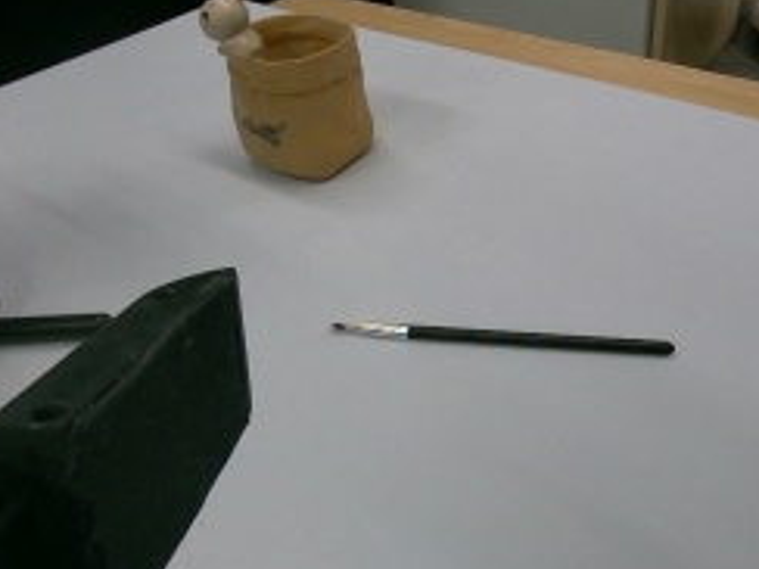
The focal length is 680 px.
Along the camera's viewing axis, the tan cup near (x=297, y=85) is 14.5 inches out.
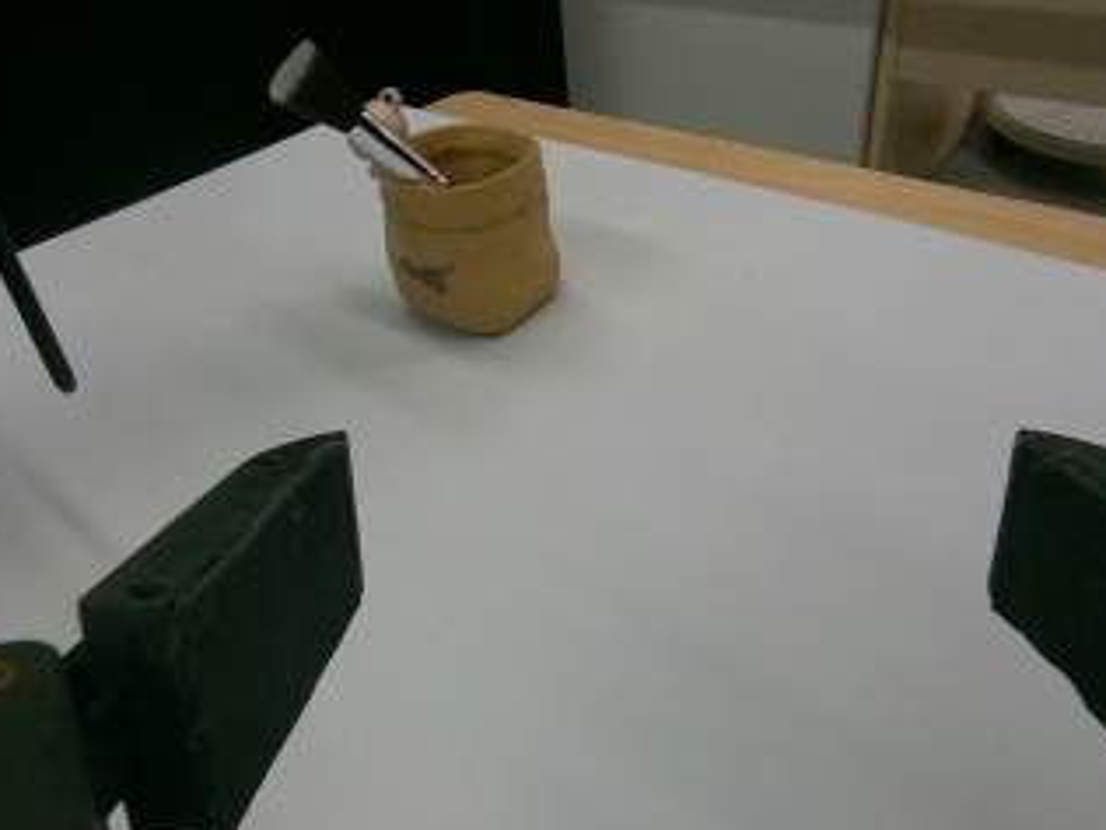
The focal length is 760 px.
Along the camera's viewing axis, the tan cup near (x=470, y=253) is 13.2 inches out.
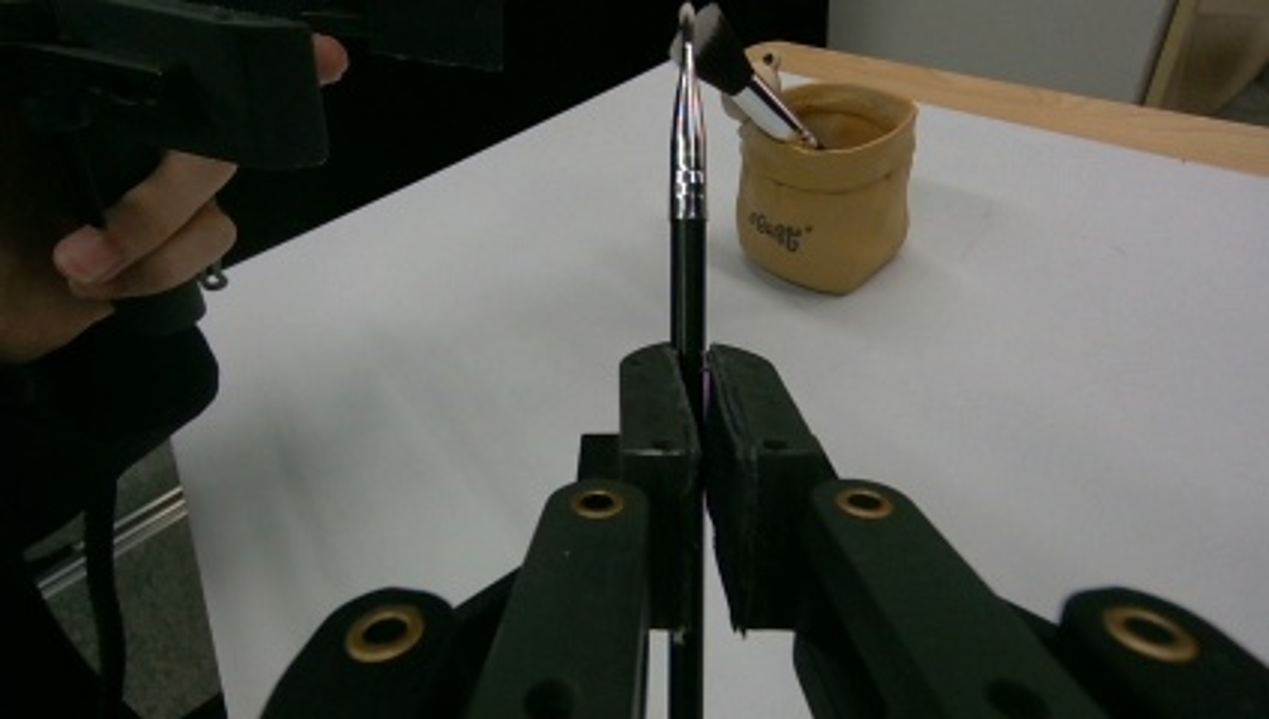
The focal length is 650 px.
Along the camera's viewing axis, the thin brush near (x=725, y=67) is 10.1 inches out.
